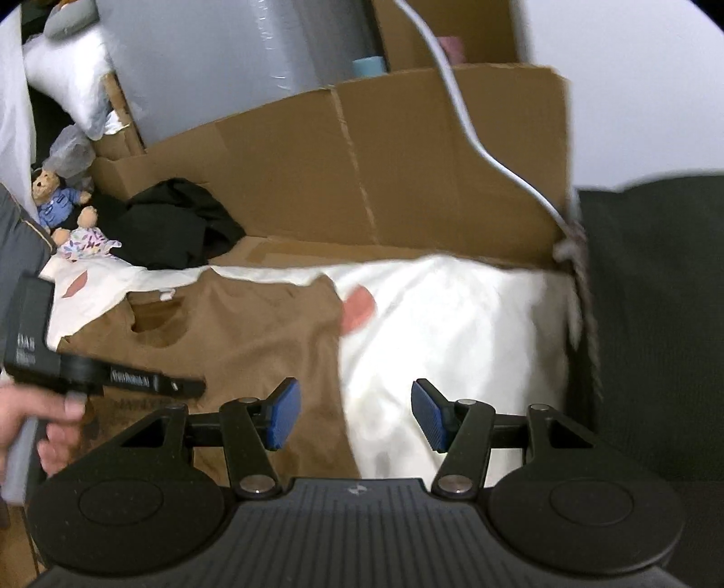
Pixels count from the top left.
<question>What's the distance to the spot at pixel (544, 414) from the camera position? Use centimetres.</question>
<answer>7.9 centimetres</answer>
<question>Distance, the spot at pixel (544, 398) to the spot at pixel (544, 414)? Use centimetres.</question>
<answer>17.5 centimetres</answer>
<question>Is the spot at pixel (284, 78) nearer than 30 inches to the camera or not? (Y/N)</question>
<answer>Y</answer>
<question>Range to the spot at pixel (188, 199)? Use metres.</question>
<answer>0.530 metres</answer>
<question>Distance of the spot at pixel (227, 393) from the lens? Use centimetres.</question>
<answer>29.2 centimetres</answer>
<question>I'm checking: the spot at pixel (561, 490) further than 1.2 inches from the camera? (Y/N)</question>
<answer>Y</answer>
